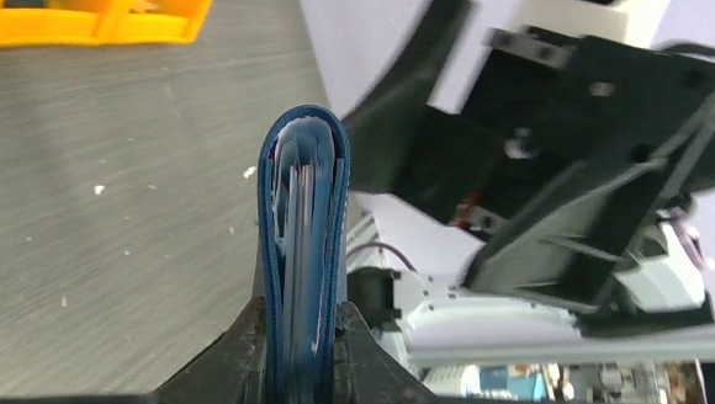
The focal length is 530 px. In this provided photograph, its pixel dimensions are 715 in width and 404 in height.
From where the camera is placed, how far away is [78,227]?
0.43 metres

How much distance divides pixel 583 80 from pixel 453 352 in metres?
0.83

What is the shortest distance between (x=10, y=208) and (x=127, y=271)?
0.389ft

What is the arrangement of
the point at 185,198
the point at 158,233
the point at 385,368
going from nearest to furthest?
1. the point at 385,368
2. the point at 158,233
3. the point at 185,198

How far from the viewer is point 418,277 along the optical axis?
2.054ft

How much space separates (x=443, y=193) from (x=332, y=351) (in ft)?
0.55

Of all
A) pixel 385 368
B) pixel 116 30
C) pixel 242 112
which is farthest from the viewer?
pixel 242 112

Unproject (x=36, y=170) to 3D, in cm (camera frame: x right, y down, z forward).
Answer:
(-25.8, -2.6, 40.6)

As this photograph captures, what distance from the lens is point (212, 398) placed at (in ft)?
0.24

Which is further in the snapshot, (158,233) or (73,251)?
(158,233)

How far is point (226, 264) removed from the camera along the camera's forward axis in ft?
1.96

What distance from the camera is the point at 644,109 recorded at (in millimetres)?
202

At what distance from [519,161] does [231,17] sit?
54.8 cm

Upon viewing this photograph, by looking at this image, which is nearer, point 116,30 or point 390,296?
point 116,30

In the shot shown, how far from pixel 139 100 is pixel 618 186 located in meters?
0.45

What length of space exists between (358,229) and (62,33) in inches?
22.92

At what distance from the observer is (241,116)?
67.5 centimetres

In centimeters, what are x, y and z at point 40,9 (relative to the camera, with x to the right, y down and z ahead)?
(-23.9, -14.5, 38.6)

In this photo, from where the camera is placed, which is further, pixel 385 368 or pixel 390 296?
pixel 390 296

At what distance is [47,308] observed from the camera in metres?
0.39

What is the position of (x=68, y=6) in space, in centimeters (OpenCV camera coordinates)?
(-25.2, -17.0, 45.0)

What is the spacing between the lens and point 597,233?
0.21m

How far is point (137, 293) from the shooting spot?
47.4 centimetres
